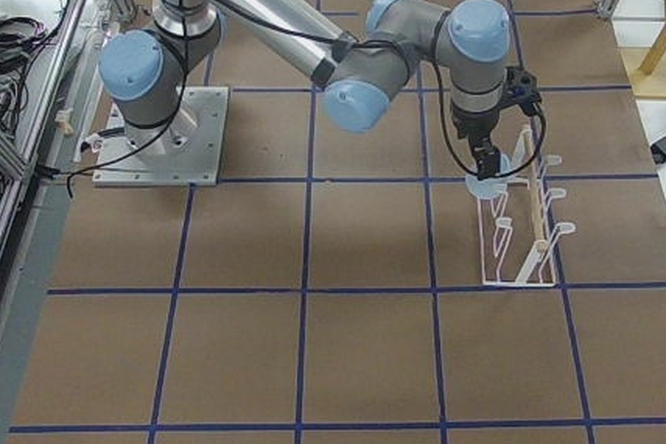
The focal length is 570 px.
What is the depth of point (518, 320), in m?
1.026
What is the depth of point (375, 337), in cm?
101.6
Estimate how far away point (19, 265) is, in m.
1.963
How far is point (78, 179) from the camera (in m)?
1.187
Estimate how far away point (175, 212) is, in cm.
114.4
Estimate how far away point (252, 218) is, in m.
1.133
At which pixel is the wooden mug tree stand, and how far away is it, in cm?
(658, 70), 139.7 cm
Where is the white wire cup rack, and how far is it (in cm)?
(517, 234), 110.7 cm
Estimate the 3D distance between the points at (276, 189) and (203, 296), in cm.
25.7
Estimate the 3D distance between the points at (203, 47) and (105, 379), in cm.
63.0
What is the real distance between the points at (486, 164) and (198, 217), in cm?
57.7
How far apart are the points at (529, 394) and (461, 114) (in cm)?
48.3
